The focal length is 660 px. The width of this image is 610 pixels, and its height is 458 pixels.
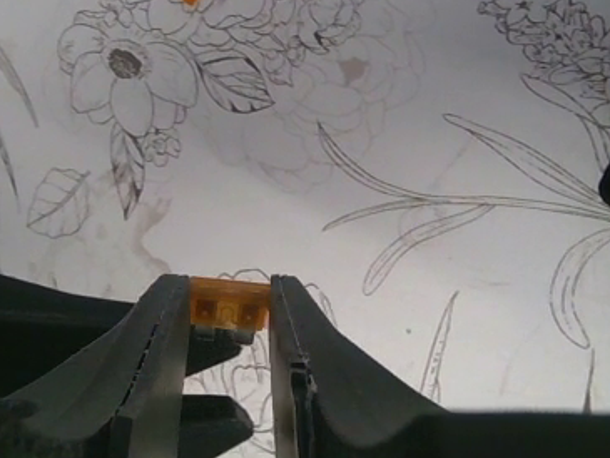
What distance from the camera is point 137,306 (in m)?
0.116

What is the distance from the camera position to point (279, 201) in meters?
0.309

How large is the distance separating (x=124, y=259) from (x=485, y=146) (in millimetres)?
196

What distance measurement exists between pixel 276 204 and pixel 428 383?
0.104m

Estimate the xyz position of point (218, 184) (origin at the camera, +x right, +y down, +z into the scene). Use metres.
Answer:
(-0.043, -0.022, 0.323)

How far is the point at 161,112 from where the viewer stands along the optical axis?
0.334 m

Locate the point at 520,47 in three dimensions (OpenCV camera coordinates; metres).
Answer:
(0.082, -0.070, 0.260)

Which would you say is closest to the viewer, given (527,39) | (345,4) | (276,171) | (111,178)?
(527,39)

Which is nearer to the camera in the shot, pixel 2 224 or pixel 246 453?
pixel 246 453

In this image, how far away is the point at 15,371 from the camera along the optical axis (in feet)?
0.522

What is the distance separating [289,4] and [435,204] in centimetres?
11.2

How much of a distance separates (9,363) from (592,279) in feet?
0.676

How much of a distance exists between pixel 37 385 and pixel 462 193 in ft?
0.715

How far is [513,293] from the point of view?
26.9 centimetres

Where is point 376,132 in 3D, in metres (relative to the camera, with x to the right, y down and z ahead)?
(0.030, -0.041, 0.286)

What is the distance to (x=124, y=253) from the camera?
1.156 feet

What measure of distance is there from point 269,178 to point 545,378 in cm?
14.4

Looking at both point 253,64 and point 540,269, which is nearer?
point 540,269

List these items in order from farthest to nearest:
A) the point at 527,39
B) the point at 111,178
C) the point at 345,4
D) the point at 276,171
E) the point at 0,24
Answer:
the point at 0,24, the point at 111,178, the point at 276,171, the point at 345,4, the point at 527,39

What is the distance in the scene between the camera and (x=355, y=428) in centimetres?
6.7

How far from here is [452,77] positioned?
0.271 m

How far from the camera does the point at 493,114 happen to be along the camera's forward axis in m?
0.266
